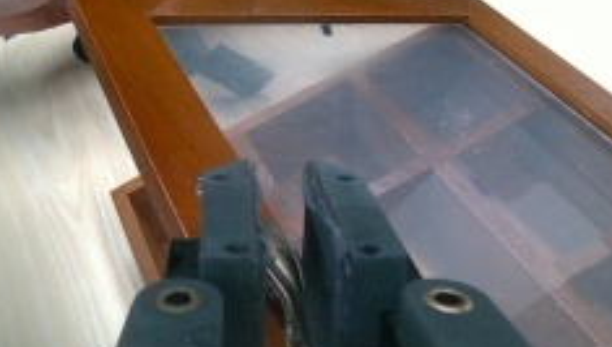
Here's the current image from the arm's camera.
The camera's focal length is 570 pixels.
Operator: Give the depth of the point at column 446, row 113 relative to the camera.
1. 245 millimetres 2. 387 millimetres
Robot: 1
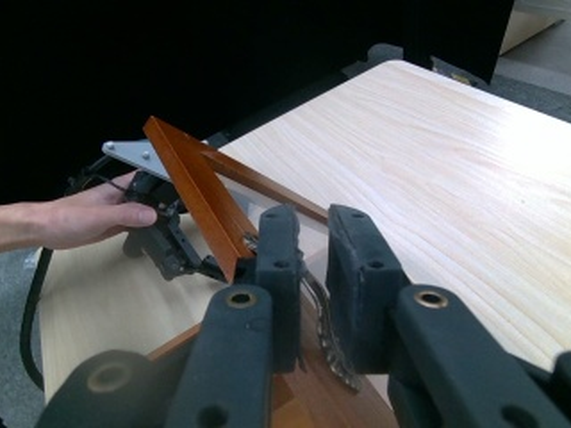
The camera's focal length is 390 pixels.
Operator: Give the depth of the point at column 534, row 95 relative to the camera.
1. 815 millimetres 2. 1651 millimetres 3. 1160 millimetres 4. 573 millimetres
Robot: 2
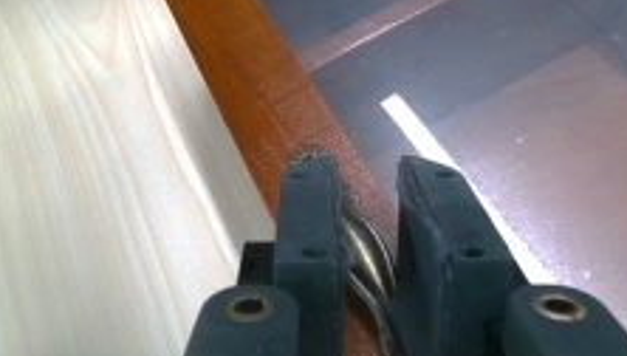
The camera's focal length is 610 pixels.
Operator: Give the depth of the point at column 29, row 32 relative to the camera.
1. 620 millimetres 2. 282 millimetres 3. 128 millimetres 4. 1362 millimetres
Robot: 2
